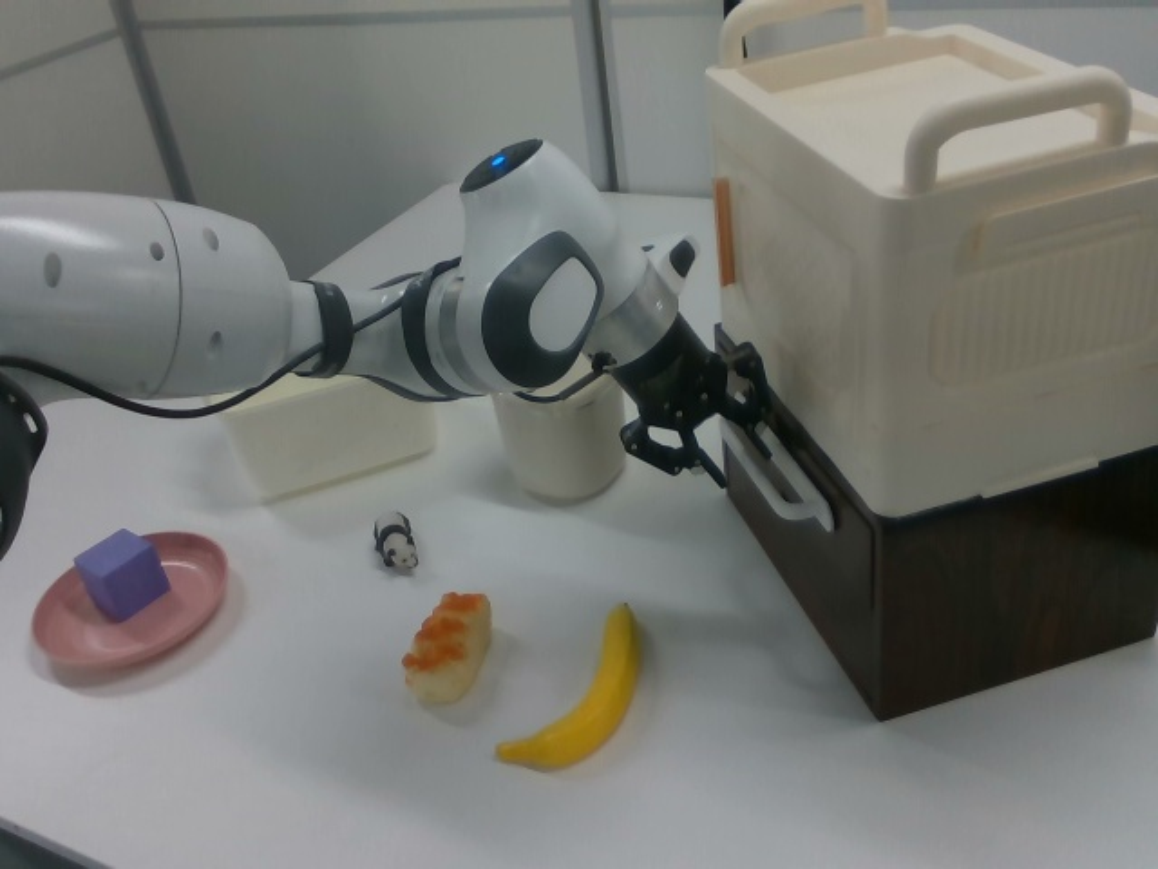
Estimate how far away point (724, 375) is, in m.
0.90
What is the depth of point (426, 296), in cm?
77.5
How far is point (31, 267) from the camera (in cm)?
51.8
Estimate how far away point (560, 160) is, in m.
0.77
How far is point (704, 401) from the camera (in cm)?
90.0
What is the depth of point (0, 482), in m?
0.49
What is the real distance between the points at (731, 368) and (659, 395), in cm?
7.6
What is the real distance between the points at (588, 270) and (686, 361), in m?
0.14
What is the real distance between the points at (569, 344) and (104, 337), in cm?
30.8
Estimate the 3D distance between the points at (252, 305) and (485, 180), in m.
0.23
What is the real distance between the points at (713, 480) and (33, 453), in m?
0.58
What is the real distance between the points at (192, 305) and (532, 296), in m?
0.24
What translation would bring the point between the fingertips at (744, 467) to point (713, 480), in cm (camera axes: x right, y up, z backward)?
-2.8, -1.1, 0.7
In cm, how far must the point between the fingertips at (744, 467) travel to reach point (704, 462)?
4.4
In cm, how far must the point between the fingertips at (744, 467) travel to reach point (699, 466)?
5.0
